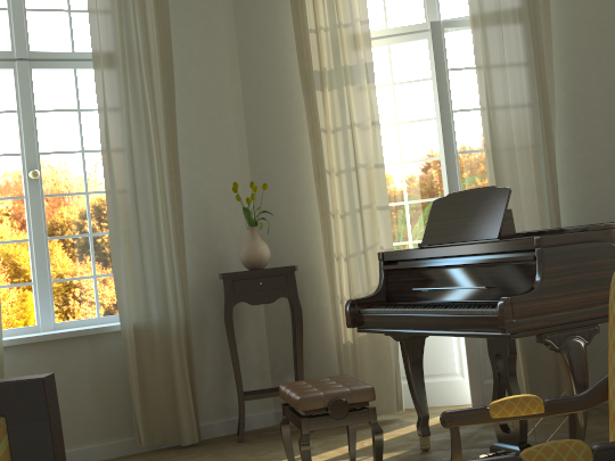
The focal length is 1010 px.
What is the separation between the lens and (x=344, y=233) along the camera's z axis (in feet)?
22.6

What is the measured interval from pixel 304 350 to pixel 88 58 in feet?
8.35

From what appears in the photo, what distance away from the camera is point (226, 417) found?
716cm

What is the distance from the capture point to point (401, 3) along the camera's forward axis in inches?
287

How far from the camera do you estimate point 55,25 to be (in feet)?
23.5

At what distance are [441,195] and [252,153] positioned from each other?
4.58ft

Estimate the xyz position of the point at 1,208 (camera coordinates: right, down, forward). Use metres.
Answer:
(-2.01, -0.15, 6.93)

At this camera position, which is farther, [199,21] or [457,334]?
[199,21]

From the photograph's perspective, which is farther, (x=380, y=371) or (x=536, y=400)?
(x=380, y=371)

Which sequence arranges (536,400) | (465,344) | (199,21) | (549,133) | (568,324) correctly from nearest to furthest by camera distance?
(536,400), (568,324), (549,133), (465,344), (199,21)

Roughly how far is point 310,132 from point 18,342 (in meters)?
2.32

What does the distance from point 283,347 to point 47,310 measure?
1.62 meters

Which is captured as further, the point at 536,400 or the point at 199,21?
the point at 199,21

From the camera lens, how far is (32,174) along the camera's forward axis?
22.7 feet

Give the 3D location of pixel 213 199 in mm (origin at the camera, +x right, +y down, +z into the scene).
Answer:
(-656, -219, 7221)

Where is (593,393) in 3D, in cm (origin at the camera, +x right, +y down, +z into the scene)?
(82, 47, 285)

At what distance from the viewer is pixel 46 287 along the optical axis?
6984 mm

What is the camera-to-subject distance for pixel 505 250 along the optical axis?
15.5 feet

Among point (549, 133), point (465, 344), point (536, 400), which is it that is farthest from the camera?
point (465, 344)

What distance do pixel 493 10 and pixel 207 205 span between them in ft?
7.85

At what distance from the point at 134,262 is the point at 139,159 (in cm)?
68

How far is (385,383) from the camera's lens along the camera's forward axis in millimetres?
6936

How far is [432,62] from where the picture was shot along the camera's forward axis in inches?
283
